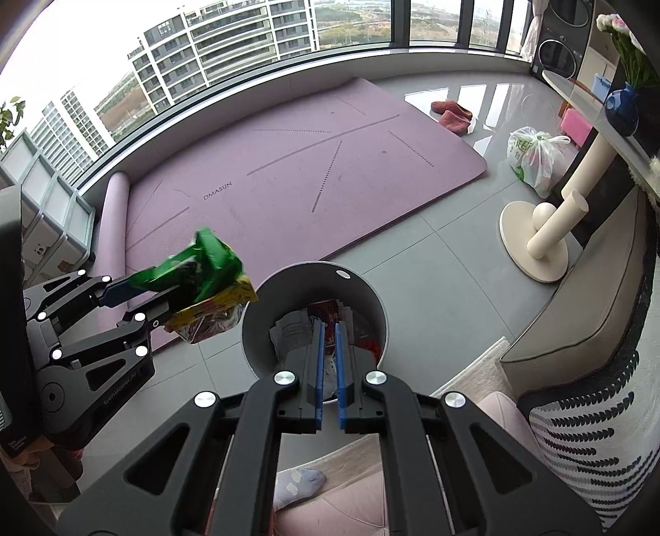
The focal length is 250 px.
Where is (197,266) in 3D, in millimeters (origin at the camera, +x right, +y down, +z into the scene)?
(-95, 1, 166)

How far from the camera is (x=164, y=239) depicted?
82.3 cm

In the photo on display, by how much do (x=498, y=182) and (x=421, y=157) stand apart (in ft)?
1.121

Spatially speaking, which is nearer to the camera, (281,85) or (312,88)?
(281,85)

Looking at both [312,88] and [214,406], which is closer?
[214,406]

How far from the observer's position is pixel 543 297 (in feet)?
1.971

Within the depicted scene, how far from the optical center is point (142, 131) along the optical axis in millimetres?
952

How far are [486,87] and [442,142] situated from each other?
1156mm

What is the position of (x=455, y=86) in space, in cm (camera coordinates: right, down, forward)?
(84.8, -120.6, 125.1)

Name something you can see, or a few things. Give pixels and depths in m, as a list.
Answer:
- round grey waste bin (363, 288): 0.408 m

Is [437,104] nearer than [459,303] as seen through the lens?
No

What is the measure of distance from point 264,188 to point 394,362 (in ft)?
2.343

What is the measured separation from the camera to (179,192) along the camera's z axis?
0.928 m

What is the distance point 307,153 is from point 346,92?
0.588 metres

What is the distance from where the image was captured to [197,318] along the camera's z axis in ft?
0.532

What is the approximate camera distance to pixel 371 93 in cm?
112.5

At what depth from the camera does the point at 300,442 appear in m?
0.510

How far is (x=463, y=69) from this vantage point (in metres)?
1.423
